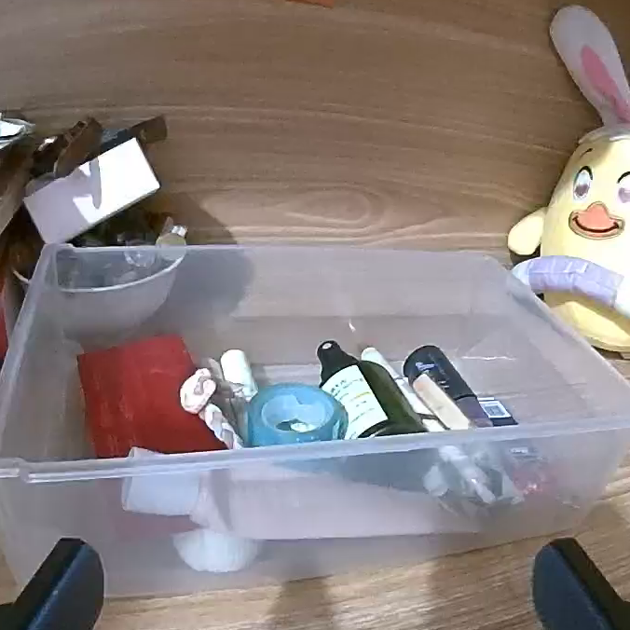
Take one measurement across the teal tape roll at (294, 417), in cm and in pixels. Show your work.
Physical span ~ 4.2 cm
Opposite edges: (245, 417), (343, 409)
Apparent span = sqrt((343 - 245)**2 + (417 - 409)**2) = 98 px
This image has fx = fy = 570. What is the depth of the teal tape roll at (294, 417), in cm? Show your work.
Depth = focal length * physical span / apparent span = 570 * 4.2 / 98 = 24.4 cm
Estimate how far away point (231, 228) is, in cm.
39.9
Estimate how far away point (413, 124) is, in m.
0.393
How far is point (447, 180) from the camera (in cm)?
42.9
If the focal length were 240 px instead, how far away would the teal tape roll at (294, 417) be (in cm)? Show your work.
Depth = focal length * physical span / apparent span = 240 * 4.2 / 98 = 10.3 cm
